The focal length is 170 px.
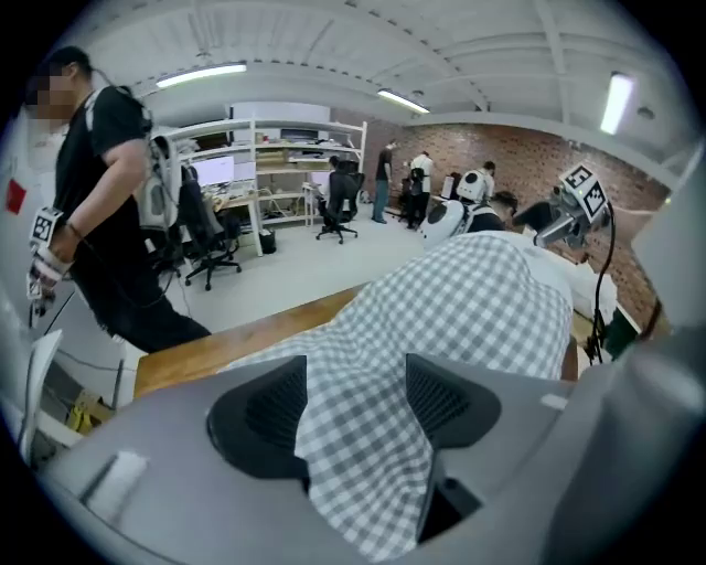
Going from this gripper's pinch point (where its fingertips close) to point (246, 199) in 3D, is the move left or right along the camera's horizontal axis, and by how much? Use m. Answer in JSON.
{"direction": "left", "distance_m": 1.062}

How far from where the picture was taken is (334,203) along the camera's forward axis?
1.93 meters

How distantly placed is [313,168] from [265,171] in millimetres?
720

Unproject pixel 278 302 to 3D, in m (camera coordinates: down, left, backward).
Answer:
(0.201, 0.577, -1.195)

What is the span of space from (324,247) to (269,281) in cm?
82.4

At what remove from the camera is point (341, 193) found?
1902 millimetres

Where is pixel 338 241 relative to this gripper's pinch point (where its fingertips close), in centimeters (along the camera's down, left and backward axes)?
(-52.3, 23.1, -207.8)

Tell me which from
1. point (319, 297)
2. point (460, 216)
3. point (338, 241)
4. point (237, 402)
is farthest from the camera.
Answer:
point (338, 241)

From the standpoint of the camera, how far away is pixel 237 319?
3.325 ft

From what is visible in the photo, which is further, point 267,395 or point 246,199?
point 246,199

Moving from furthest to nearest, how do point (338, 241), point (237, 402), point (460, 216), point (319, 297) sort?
point (338, 241) > point (319, 297) > point (460, 216) > point (237, 402)

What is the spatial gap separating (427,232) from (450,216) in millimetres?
182

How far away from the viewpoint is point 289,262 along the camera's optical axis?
165.3 centimetres

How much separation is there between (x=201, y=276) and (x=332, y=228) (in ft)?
5.46

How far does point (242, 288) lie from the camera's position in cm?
125.7

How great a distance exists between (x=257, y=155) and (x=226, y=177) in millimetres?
611

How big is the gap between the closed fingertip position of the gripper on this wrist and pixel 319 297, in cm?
122.6

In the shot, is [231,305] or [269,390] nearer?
[269,390]

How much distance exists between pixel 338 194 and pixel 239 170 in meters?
1.22

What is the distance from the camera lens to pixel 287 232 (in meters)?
2.26

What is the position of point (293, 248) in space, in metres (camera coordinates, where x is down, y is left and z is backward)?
(-0.325, 0.717, -1.894)

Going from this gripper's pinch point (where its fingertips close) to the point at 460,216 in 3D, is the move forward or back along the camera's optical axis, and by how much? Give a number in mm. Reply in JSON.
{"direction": "forward", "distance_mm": 808}

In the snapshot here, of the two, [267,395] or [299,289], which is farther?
[299,289]

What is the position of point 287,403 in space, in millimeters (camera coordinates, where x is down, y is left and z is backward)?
(60, 32, -65)

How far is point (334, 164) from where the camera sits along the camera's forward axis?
74.23 inches

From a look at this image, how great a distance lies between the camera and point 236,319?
1.01 metres

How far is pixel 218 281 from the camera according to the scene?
4.181 feet
